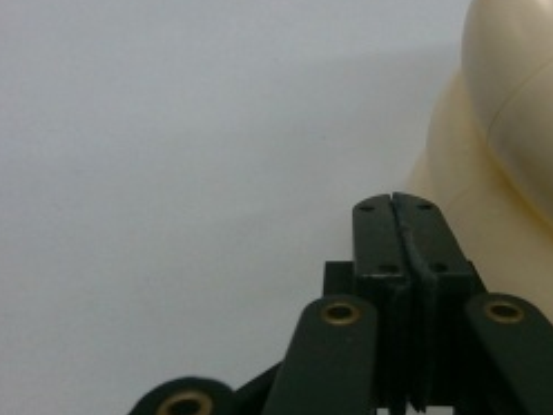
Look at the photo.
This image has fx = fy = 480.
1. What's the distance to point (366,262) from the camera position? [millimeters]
81
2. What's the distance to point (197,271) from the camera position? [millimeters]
158
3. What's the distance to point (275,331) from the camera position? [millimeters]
147
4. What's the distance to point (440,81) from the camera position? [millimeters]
204
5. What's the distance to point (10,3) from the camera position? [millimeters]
229
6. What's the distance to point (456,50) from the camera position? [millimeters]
216
